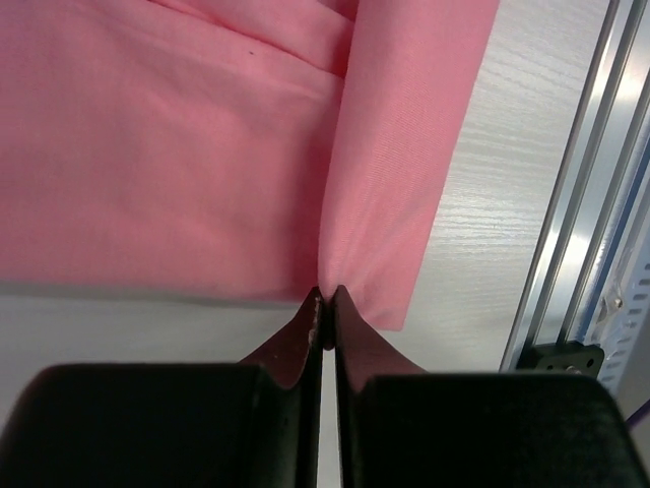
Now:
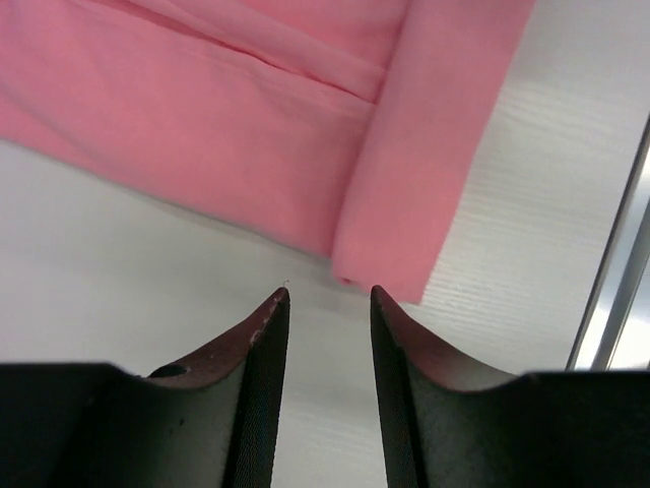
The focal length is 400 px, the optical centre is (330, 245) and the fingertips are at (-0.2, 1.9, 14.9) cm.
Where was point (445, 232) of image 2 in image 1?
[428, 240]
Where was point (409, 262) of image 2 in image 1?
[395, 286]
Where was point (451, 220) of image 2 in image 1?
[431, 226]
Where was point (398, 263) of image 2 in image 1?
[383, 291]
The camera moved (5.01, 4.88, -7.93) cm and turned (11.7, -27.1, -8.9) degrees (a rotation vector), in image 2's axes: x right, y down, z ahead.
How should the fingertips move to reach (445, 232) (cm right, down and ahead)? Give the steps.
Same point in image 1: (428, 240)
Lens distortion: small
With the camera's turn undone = (428, 240) rotated by (-11.7, 27.1, 8.9) degrees = (674, 373)
Shift in x = 674 - 445 = 229 px
Pixels from centre = 674 - 330 = 344 px
Depth = (focal length * move right - pixels from centre * move ahead) / shift = (400 * 5.01 - 344 * (-7.93)) / 229 = (2004 - (-2727.92)) / 229 = 4731.92 / 229 = 20.7 cm
Right of the camera = (x - centre x) * depth / focal length = (445 - 330) * 20.7 / 400 = 6.0 cm
Down from the camera = (y - centre y) * depth / focal length = (232 - 245) * 20.7 / 400 = -0.7 cm
From the fingertips = (right, down, depth) - fingertips = (6.0, -0.7, 20.7) - (-0.2, 1.9, 14.9) = (6.2, -2.6, 5.8) cm
Is that point where the fingertips would close? no
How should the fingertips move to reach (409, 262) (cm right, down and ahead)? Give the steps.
Same point in image 1: (395, 286)
Lens distortion: small
With the camera's turn undone = (395, 286) rotated by (-11.7, 27.1, 8.9) degrees = (617, 423)
Shift in x = 617 - 409 = 208 px
Pixels from centre = 617 - 330 = 287 px
Depth = (focal length * move right - pixels from centre * move ahead) / shift = (400 * 5.01 - 287 * (-7.93)) / 208 = (2004 - (-2275.91)) / 208 = 4279.91 / 208 = 20.6 cm
Right of the camera = (x - centre x) * depth / focal length = (409 - 330) * 20.6 / 400 = 4.1 cm
Down from the camera = (y - centre y) * depth / focal length = (262 - 245) * 20.6 / 400 = 0.9 cm
From the fingertips = (right, down, depth) - fingertips = (4.1, 0.9, 20.6) - (-0.2, 1.9, 14.9) = (4.3, -1.0, 5.7) cm
Is that point where the fingertips would close? no
